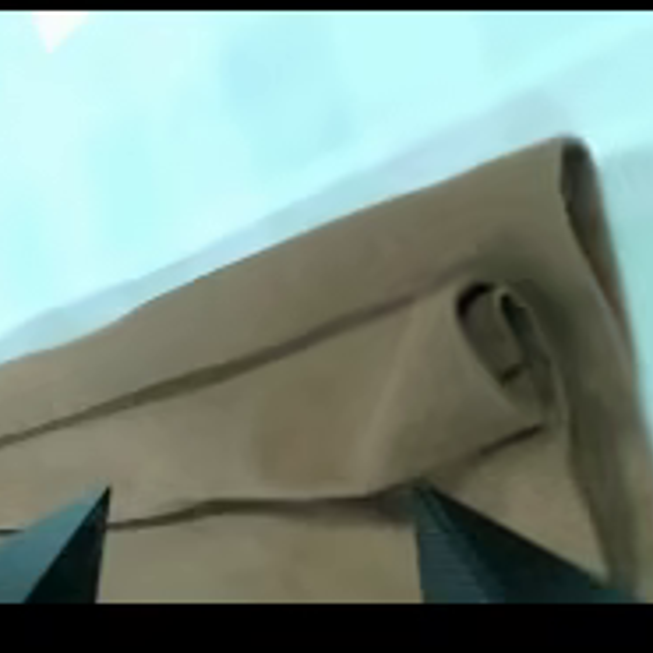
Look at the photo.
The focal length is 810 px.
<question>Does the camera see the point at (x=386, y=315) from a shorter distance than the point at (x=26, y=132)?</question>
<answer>Yes</answer>
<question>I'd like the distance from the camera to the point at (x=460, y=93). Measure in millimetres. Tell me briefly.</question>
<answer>The scene depth at the point at (x=460, y=93) is 200 mm.</answer>
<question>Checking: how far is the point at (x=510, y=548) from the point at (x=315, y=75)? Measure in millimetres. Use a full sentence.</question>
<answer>The point at (x=510, y=548) and the point at (x=315, y=75) are 136 mm apart.</answer>
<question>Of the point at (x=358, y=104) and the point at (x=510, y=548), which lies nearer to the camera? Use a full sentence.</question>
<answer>Of the point at (x=358, y=104) and the point at (x=510, y=548), nearest the camera position is the point at (x=510, y=548).</answer>
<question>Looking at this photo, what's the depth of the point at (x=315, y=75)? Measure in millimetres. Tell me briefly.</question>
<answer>The scene depth at the point at (x=315, y=75) is 225 mm.</answer>
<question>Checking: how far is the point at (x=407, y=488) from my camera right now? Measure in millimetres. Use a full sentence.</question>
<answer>The distance from the camera to the point at (x=407, y=488) is 232 mm.</answer>
